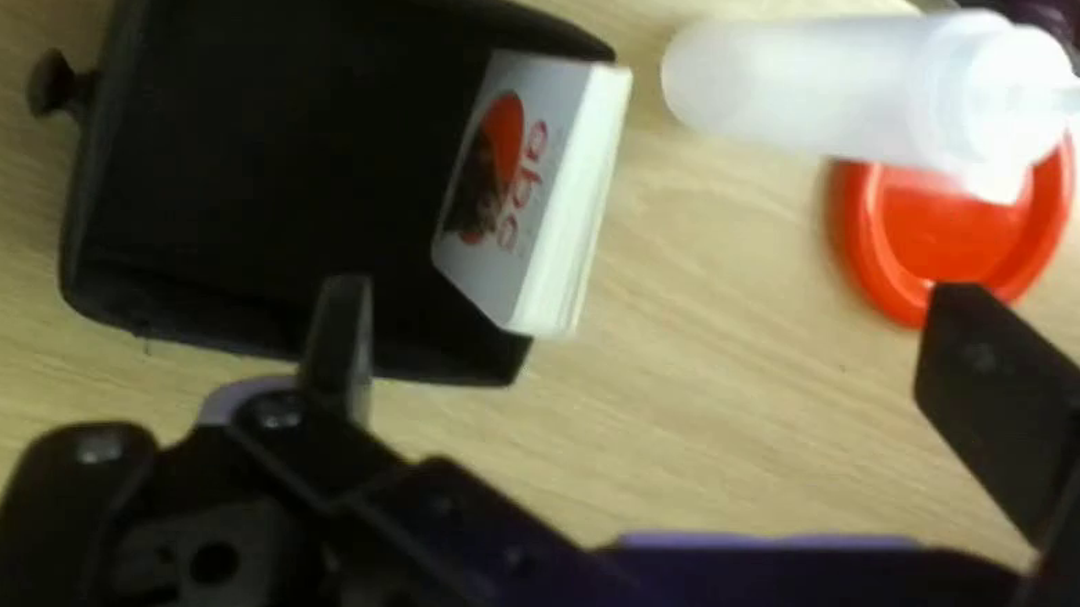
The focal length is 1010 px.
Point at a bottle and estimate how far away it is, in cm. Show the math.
Pixel: (945, 93)
Edges: (869, 161), (904, 17)
Span in the image = √((904 - 869)² + (161 - 17)²) = 148 px
Physical span ≈ 4.8 cm
Distance = focal length × physical span / span in the image = 1010 × 4.8 / 148 = 32.8 cm
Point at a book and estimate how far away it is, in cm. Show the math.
Pixel: (515, 241)
Edges: (496, 324), (556, 58)
Span in the image = √((556 - 496)² + (324 - 58)²) = 273 px
Physical span ≈ 9.2 cm
Distance = focal length × physical span / span in the image = 1010 × 9.2 / 273 = 34.0 cm
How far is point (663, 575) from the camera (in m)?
0.089
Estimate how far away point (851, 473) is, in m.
0.527
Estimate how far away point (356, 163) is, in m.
0.408
